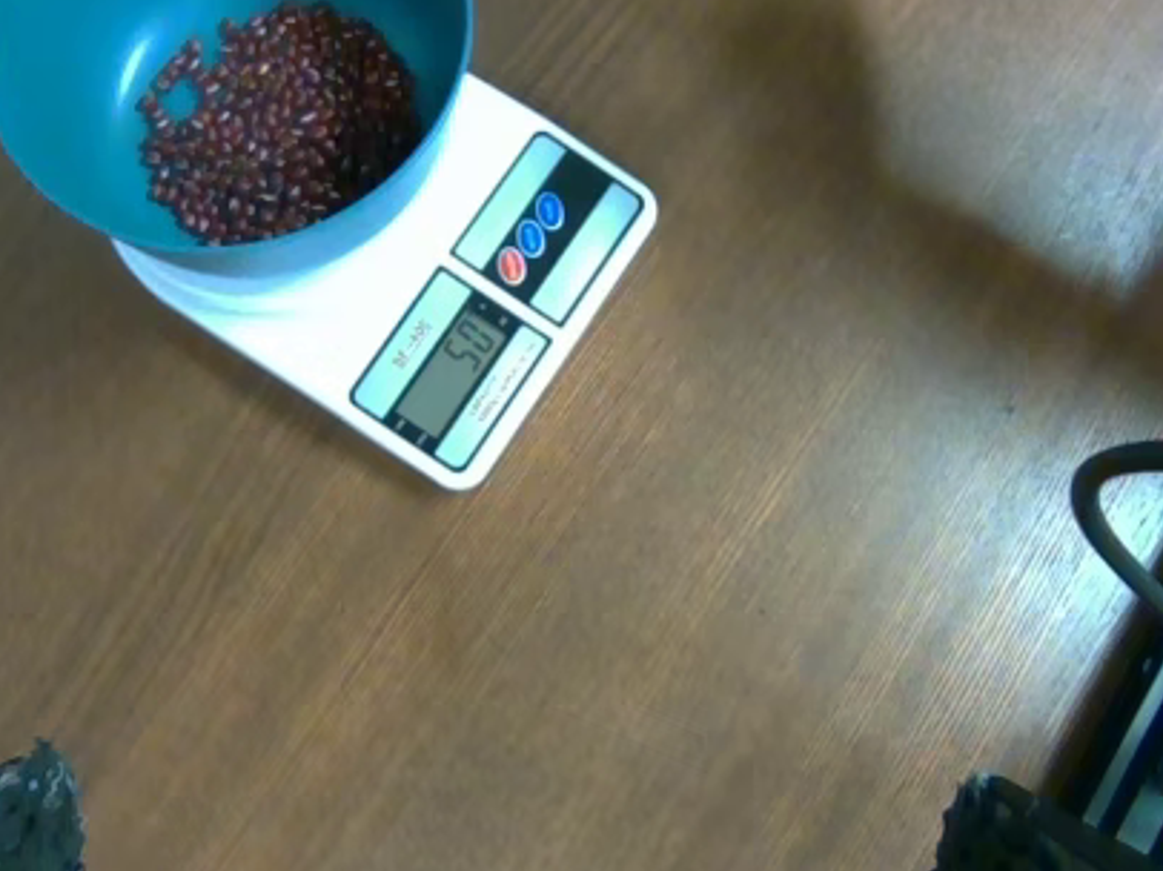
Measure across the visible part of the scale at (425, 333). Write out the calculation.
Real size ≈ 15.4 cm
Edge pixels: (289, 382), (487, 84)
Size in pixels = sqrt((487 - 289)^2 + (382 - 84)^2) = 358 px
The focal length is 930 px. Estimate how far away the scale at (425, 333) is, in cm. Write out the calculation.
Depth = focal length * real size / size in pixels = 930 * 15.4 / 358 = 40.0 cm
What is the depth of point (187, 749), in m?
0.369
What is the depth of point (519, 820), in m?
0.363
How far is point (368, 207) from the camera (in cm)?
30.8
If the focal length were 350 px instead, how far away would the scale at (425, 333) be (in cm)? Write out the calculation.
Depth = focal length * real size / size in pixels = 350 * 15.4 / 358 = 15.1 cm
